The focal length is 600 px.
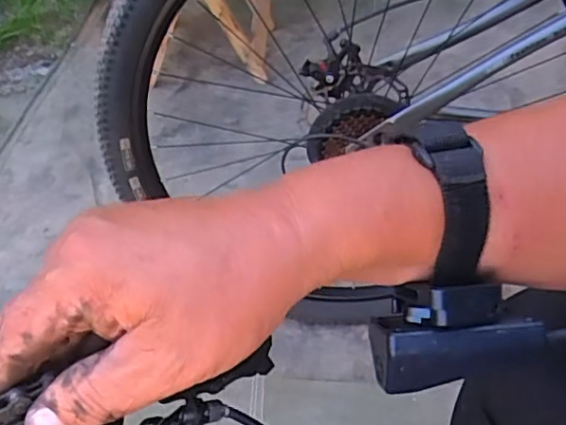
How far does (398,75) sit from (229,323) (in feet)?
2.001

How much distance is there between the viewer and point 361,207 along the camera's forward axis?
23.0 centimetres

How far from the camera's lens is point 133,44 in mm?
662

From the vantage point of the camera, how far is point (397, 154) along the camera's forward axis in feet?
0.822

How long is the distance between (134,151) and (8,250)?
482 millimetres

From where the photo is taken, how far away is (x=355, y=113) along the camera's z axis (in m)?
0.712

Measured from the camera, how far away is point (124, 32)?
2.136ft

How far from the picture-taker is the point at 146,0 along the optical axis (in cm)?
63.2

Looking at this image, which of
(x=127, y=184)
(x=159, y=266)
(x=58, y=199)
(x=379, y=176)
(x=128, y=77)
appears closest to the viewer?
(x=159, y=266)

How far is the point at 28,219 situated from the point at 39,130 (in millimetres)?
298

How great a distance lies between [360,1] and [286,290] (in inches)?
59.57

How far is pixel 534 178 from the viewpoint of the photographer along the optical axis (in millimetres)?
251

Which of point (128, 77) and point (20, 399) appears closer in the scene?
point (20, 399)

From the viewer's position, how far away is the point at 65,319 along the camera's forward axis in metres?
0.208

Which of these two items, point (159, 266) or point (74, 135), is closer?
point (159, 266)

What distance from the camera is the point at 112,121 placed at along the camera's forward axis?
0.723 m

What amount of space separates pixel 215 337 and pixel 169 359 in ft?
0.057

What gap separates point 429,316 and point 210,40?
1.452 m

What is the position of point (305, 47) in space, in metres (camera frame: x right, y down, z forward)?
(0.061, -0.444, 1.626)

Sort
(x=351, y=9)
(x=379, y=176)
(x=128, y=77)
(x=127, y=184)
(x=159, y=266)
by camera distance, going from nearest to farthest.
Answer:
(x=159, y=266)
(x=379, y=176)
(x=128, y=77)
(x=127, y=184)
(x=351, y=9)

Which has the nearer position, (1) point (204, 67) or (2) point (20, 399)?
(2) point (20, 399)

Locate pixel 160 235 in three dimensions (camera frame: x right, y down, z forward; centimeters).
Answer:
(-4.3, 0.8, 21.1)

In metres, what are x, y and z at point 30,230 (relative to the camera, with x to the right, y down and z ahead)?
(-0.479, 0.033, 1.125)
